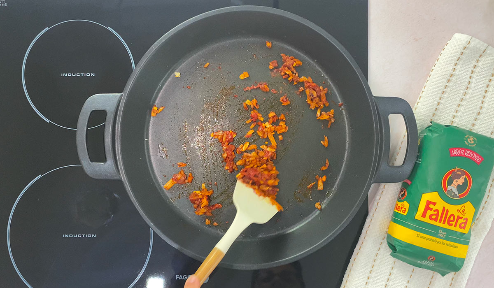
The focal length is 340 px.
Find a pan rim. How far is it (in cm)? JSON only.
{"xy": [294, 19], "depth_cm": 38.6}
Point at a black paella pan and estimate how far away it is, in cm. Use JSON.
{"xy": [222, 110], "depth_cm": 43.3}
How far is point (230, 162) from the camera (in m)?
0.42
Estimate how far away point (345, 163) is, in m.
0.44
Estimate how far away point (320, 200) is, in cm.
43.8
